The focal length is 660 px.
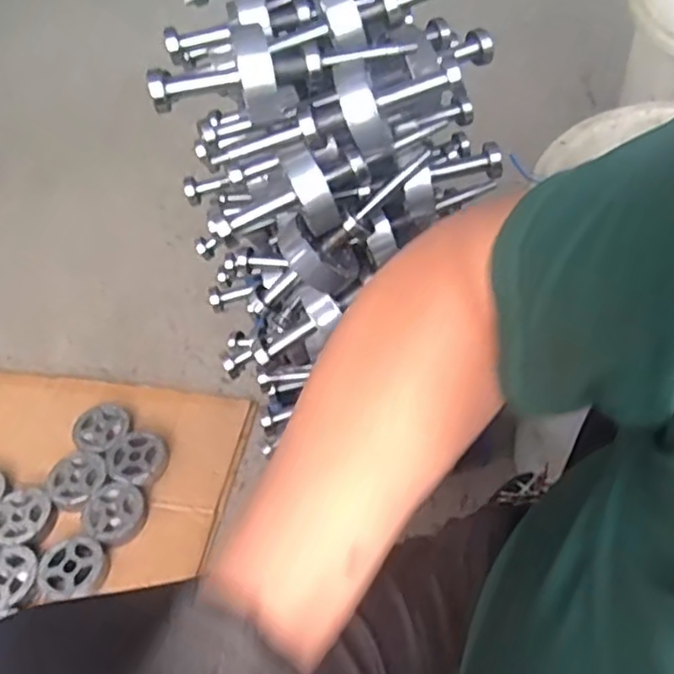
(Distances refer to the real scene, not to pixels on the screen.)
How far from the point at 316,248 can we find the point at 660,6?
83.6 centimetres

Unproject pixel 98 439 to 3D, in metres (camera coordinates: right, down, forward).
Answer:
(-0.344, 0.145, 1.020)

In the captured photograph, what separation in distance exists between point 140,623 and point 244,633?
0.562 feet

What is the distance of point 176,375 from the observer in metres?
1.133

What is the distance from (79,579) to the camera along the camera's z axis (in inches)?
35.26

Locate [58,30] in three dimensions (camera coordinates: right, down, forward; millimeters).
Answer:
(-909, -1011, 2184)

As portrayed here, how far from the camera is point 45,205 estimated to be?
1.463 meters

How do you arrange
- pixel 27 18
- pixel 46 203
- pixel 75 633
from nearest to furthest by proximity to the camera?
pixel 75 633, pixel 46 203, pixel 27 18

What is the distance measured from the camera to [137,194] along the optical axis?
1424 mm

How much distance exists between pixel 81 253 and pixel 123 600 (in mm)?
1041

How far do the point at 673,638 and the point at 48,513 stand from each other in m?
0.912

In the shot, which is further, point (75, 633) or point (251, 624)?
point (75, 633)

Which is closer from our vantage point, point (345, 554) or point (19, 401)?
point (345, 554)

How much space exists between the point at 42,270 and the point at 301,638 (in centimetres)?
120.6

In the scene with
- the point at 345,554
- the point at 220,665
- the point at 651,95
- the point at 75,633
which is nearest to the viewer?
the point at 220,665

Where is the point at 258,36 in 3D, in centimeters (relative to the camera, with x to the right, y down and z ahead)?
(-6.1, -23.5, 50.6)

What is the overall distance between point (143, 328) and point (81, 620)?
2.772 ft

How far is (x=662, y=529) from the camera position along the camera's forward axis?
0.206 m

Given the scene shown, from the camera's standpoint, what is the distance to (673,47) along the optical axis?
0.816 meters

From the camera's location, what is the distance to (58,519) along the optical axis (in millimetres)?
953

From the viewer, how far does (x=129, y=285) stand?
1.282m

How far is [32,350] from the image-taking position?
118.7 centimetres

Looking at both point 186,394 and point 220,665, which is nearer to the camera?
point 220,665
